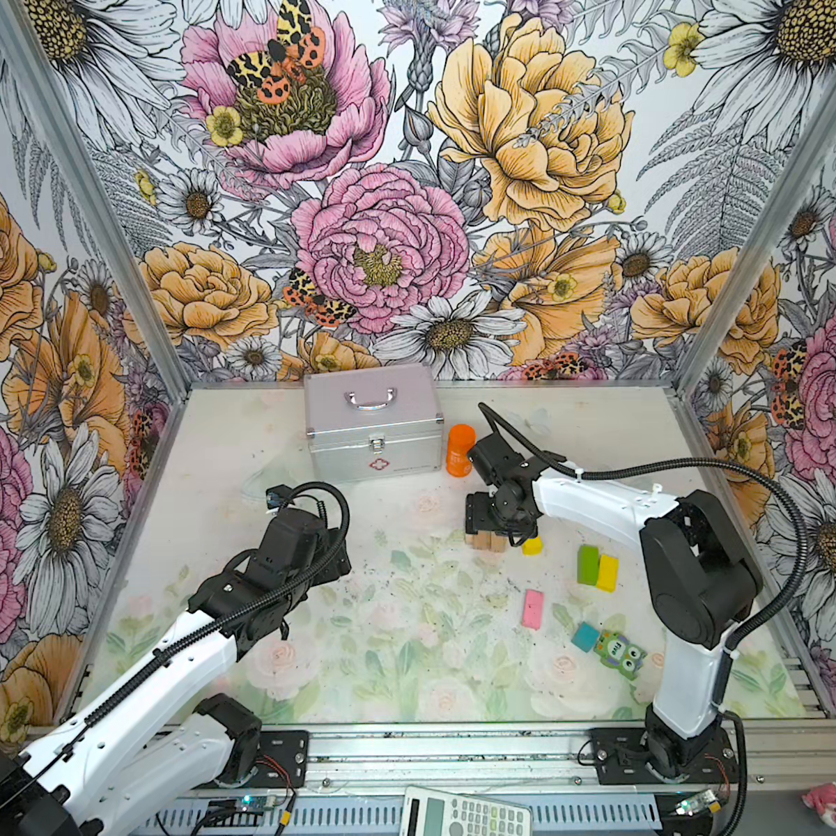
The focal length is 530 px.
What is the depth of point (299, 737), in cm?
77.0
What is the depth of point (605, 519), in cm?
59.4
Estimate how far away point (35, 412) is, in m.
0.799
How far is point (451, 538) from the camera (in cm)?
98.7
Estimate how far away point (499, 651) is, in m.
0.855
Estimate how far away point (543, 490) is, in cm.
67.0
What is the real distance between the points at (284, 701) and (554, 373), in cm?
90.3
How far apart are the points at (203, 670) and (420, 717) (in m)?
0.408
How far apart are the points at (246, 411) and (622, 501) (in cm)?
88.4
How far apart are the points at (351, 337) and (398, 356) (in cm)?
11.7
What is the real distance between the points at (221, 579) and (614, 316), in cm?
94.8
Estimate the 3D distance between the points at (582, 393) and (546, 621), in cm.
58.3
